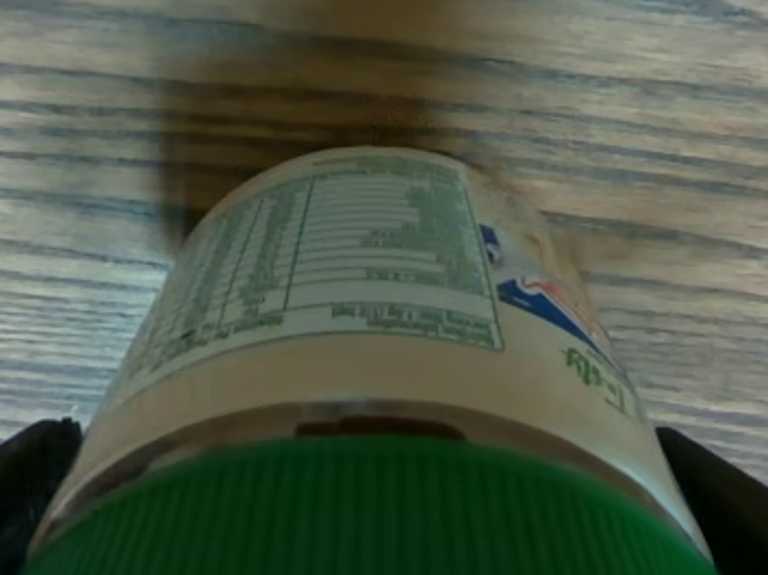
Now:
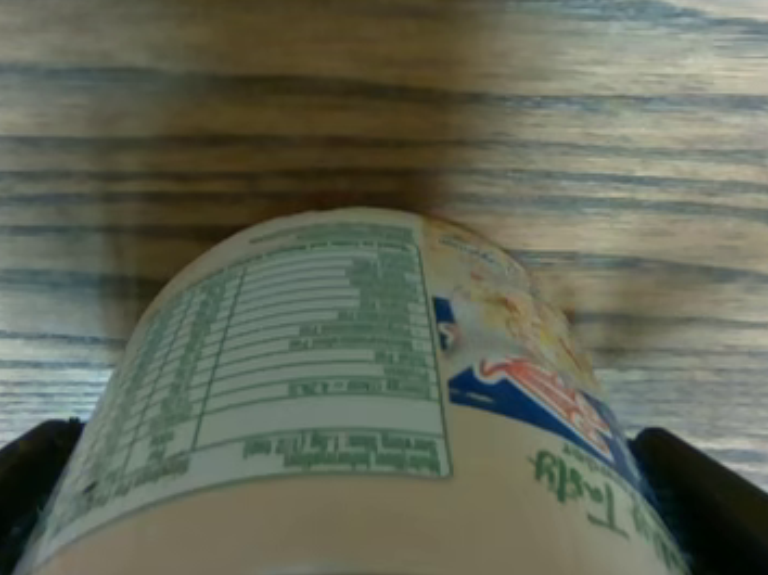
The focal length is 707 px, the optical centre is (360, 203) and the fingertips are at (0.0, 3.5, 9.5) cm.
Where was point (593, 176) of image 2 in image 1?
[643, 153]
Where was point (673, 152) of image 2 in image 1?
[717, 137]
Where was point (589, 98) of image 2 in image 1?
[648, 82]
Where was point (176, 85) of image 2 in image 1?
[281, 41]
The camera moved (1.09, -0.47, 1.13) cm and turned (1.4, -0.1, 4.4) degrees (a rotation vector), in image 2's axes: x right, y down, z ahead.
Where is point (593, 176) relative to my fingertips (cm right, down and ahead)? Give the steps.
In image 1: (643, 153)
Lens distortion: small
Without the rotation = (643, 153) rotated by (-1.4, 0.1, -4.4) degrees = (640, 149)
Shift in x = 640 − 593 = 47 px
Pixels from centre = 640 − 360 = 280 px
Depth = (focal length × move right − pixels from centre × move ahead) ÷ shift = (707 × 1.09 − 280 × 1.13) ÷ 47 = (770.63 − 316.4) ÷ 47 = 454.23 ÷ 47 = 9.7 cm
Right of the camera = (x − centre x) × depth ÷ focal length = (593 − 360) × 9.7 ÷ 707 = 3.2 cm
Down from the camera = (y − centre y) × depth ÷ focal length = (176 − 203) × 9.7 ÷ 707 = -0.4 cm
Offset = (right, down, depth) − fingertips = (3.2, -0.4, 9.7) − (0.0, 3.5, 9.5) = (3.2, -3.9, 0.2) cm
Between the fingers? no
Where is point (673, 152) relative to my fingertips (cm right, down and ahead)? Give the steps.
In image 1: (717, 137)
Lens distortion: small
Without the rotation = (717, 137) rotated by (-1.4, 0.1, -4.4) degrees = (712, 127)
Shift in x = 712 − 673 = 39 px
Pixels from centre = 712 − 360 = 352 px
Depth = (focal length × move right − pixels from centre × move ahead) ÷ shift = (707 × 1.09 − 352 × 1.13) ÷ 39 = (770.63 − 397.76) ÷ 39 = 372.87 ÷ 39 = 9.6 cm
Right of the camera = (x − centre x) × depth ÷ focal length = (673 − 360) × 9.6 ÷ 707 = 4.3 cm
Down from the camera = (y − centre y) × depth ÷ focal length = (152 − 203) × 9.6 ÷ 707 = -0.7 cm
Offset = (right, down, depth) − fingertips = (4.3, -0.7, 9.6) − (0.0, 3.5, 9.5) = (4.3, -4.2, 0.1) cm
Between the fingers? no
